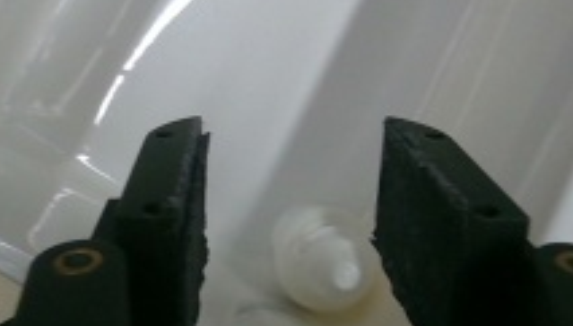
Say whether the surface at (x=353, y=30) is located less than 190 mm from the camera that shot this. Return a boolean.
False

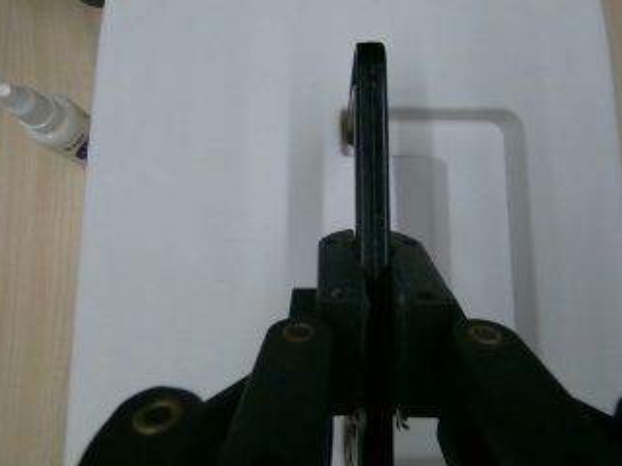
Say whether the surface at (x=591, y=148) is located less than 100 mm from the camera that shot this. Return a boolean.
False

